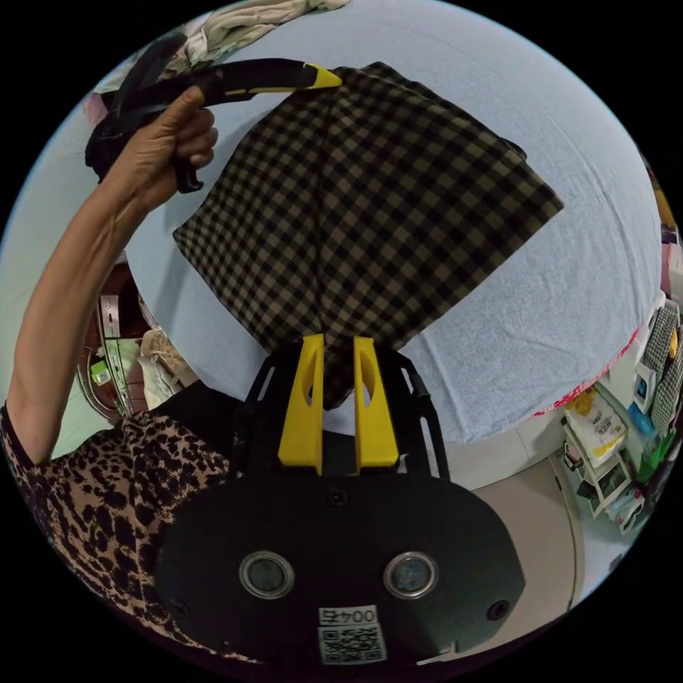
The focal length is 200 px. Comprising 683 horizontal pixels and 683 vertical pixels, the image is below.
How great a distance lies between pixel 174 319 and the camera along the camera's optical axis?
0.31 meters

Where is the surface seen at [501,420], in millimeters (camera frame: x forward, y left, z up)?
(186, -197, -90)

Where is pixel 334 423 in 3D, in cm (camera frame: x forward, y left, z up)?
(26.6, 1.0, -10.7)

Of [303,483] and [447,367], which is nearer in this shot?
[303,483]

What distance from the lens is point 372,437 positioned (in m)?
0.07

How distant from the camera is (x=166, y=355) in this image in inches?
35.84

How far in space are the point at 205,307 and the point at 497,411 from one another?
43.0 centimetres

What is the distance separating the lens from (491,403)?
185 mm

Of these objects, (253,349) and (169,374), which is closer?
(253,349)

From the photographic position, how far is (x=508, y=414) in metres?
0.18

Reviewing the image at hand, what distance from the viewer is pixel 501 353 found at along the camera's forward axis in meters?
0.16

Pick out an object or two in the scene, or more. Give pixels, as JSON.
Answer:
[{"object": "checkered pants", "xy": [371, 205]}]

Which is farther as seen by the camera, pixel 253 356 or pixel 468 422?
pixel 253 356

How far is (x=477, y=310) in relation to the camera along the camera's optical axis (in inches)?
6.26

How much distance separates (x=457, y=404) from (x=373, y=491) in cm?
19.9

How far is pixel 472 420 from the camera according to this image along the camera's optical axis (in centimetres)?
19.9

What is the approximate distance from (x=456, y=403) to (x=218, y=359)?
0.36 meters

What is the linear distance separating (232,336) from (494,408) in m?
0.36
